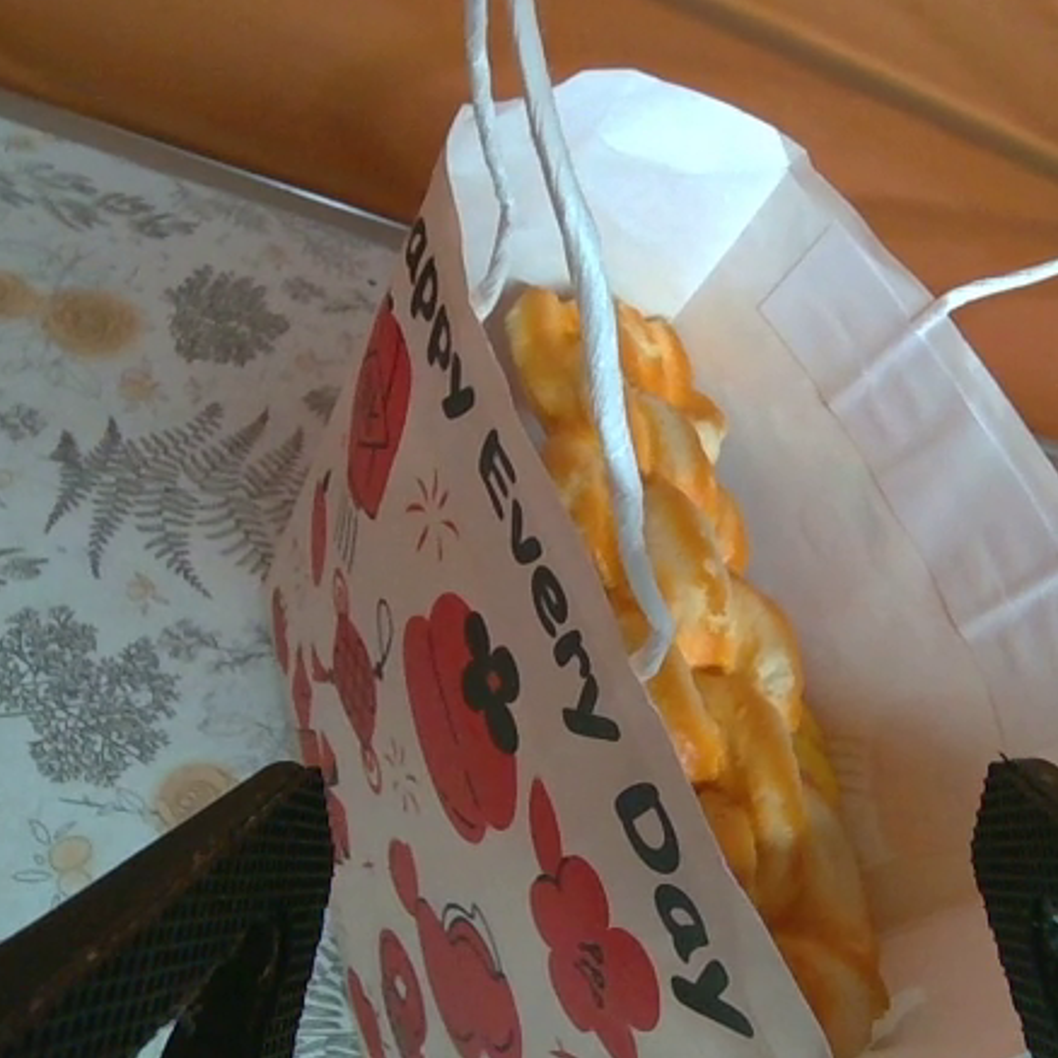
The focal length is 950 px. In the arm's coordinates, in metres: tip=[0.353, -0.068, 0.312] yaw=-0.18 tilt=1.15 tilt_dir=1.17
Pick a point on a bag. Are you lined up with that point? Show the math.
Bag: pixel (537, 904)
Going straight down, the gripper lands: below the image
Gap right in the image ~ 0.027 m
Gap up in the image ~ 0.016 m
Image right, in the arm's axes = (cos(yaw), sin(yaw)) = (cos(-0.18), sin(-0.18)) = (0.984, -0.179)
Image up, in the arm's axes = (-sin(yaw), cos(yaw)) = (0.179, 0.984)
Move = gap right * image right + gap up * image up = 0.027 * (0.984, -0.179) + 0.016 * (0.179, 0.984) = (0.029, 0.011) m
Target = tip + move = (0.353, -0.068) + (0.029, 0.011) = (0.382, -0.057) m
Distance to move = sqrt(0.029**2 + 0.011**2) = 0.031 m
Lined up (within 0.02 m)? 0.031 >= 0.02, so no
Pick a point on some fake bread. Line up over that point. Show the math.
Fake bread: pixel (725, 694)
Going straight down, the gripper lands: below the image
Gap right in the image ~ 0.064 m
Gap up in the image ~ 0.062 m
Image right, in the arm's axes = (cos(yaw), sin(yaw)) = (cos(-0.18), sin(-0.18)) = (0.984, -0.179)
Image up, in the arm's axes = (-sin(yaw), cos(yaw)) = (0.179, 0.984)
Move = gap right * image right + gap up * image up = 0.064 * (0.984, -0.179) + 0.062 * (0.179, 0.984) = (0.074, 0.050) m
Target = tip + move = (0.353, -0.068) + (0.074, 0.050) = (0.427, -0.018) m
Distance to move = sqrt(0.074**2 + 0.050**2) = 0.089 m
Lined up before the move (within 0.02 m)? 0.089 >= 0.02, so no
